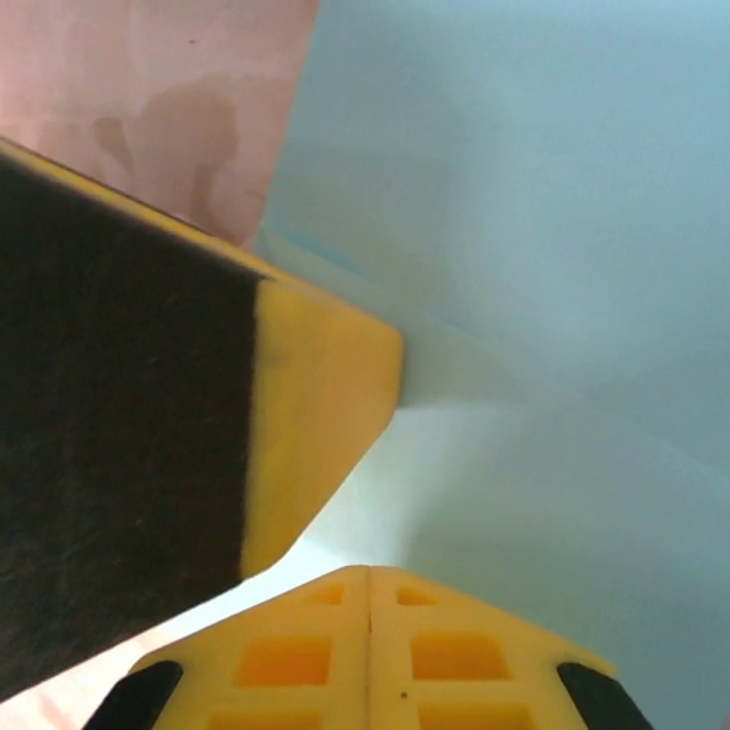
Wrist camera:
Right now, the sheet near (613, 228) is 6.4cm from the gripper tips.
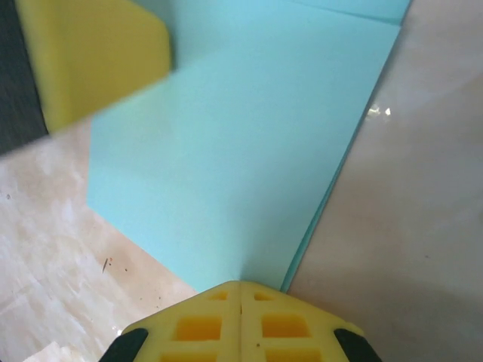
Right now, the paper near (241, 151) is 4.6cm from the gripper tips.
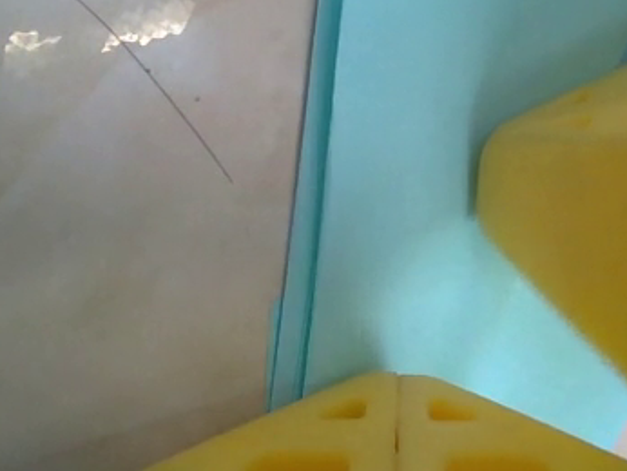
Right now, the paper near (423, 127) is 3.8cm from the gripper tips.
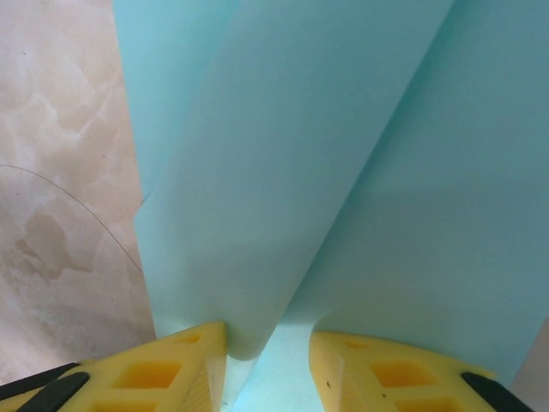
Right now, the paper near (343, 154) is 5.5cm from the gripper tips.
